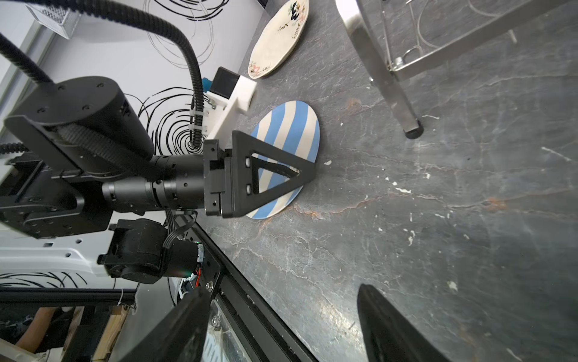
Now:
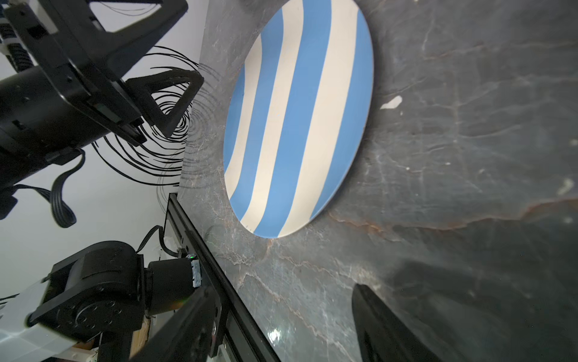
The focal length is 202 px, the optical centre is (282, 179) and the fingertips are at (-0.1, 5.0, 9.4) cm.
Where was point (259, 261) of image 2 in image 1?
[252, 239]
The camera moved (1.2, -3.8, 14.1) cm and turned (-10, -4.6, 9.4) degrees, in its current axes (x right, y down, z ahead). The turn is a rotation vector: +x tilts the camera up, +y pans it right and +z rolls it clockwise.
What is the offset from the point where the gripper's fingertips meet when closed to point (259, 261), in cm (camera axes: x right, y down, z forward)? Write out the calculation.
Match in image 1: (252, 239)
Lens distortion: small
With the camera's turn undone = (252, 239) rotated by (10, 4.6, -9.4) degrees = (276, 205)
Disparity in y = 205 - 261 = -56 px
Pixels from centre = 205 - 179 = 26 px
Depth = (focal length × move down - pixels from centre × move ahead) / disparity = (202 × (-3.8) - 26 × 14.1) / (-56) = (-767.6 - 366.6) / (-56) = -1134.2 / (-56) = 20.3 cm
Right of the camera ≈ -2.3 cm
Down from the camera ≈ 7.7 cm
Offset = (right, down, depth) - fingertips = (-2.3, 7.7, 20.3) - (-0.1, 5.0, 9.4) = (-2.2, 2.7, 10.9) cm
Between the fingers? no
